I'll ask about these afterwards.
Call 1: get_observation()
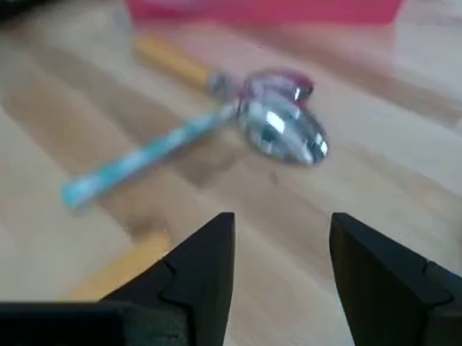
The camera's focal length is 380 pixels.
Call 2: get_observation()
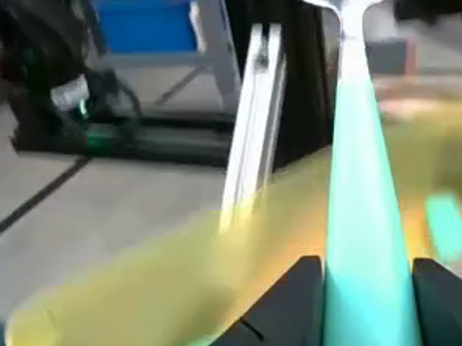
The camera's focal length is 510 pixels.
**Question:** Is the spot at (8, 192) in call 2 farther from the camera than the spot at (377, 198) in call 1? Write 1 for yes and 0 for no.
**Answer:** 1

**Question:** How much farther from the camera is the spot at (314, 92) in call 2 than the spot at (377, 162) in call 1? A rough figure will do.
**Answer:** 10cm.

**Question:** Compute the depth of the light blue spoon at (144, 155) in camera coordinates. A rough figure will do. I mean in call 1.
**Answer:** ~22cm.

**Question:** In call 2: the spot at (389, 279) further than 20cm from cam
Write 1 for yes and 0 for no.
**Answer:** 0

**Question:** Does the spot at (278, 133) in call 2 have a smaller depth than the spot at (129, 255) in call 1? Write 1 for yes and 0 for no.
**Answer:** 0

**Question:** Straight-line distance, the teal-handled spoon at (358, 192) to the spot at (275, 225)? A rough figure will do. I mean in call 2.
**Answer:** ~15cm.

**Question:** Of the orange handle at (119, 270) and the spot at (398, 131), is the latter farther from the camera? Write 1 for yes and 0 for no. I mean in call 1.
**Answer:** 1

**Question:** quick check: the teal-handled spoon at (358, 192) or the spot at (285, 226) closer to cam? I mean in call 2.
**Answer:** The teal-handled spoon at (358, 192).

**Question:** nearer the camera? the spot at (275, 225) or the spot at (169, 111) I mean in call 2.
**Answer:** The spot at (275, 225).

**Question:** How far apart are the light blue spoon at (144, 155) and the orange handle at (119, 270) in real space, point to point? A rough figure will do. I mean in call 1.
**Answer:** ~7cm.

